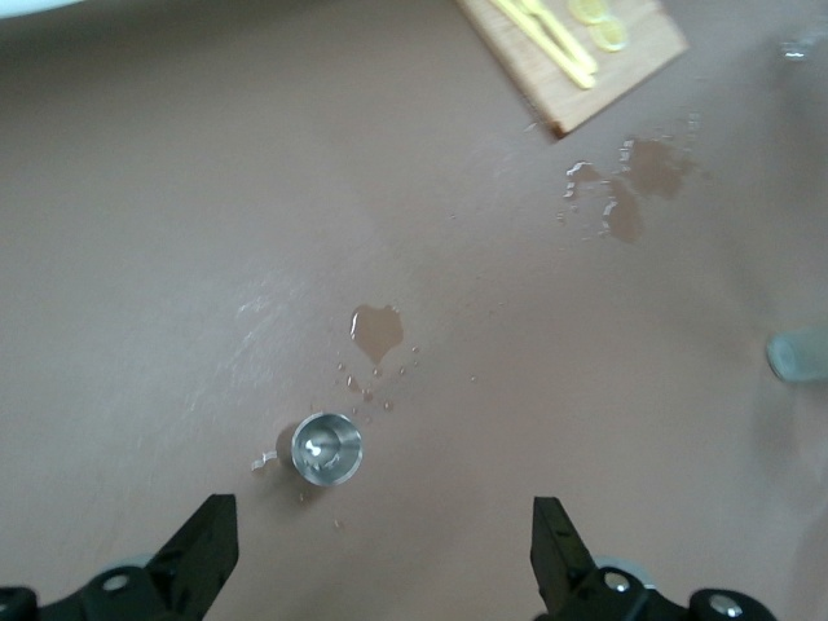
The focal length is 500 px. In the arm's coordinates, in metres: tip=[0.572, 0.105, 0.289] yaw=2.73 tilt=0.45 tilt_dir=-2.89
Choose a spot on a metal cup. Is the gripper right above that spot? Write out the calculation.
Metal cup: at (326, 446)
Where the gripper would land: (304, 458)
Error right in the picture ≈ 0.016 m
Error up in the picture ≈ 0.007 m
Picture right, in the arm's axes = (cos(yaw), sin(yaw)) = (cos(2.73), sin(2.73)) = (-0.916, 0.400)
Picture up, in the arm's axes = (-sin(yaw), cos(yaw)) = (-0.400, -0.916)
Move = error right × picture right + error up × picture up = 0.016 × (-0.916, 0.400) + 0.007 × (-0.400, -0.916) = (-0.017, 0.000) m
Target = tip + move = (0.572, 0.105) + (-0.017, 0.000) = (0.555, 0.105) m
Distance to move = √((-0.017)² + 0.000²) = 0.017 m
Lined up (within 0.02 m)? 0.017 < 0.02, so yes
